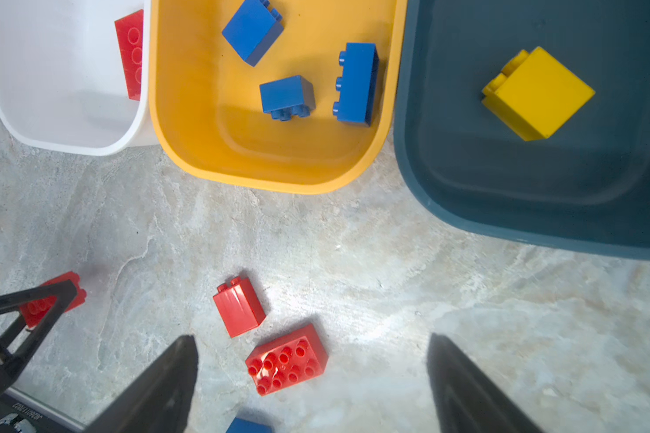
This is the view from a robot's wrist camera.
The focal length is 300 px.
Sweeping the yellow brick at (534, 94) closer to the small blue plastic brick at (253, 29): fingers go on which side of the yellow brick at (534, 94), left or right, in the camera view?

Right

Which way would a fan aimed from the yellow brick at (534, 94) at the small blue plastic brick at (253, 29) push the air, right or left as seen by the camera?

Left

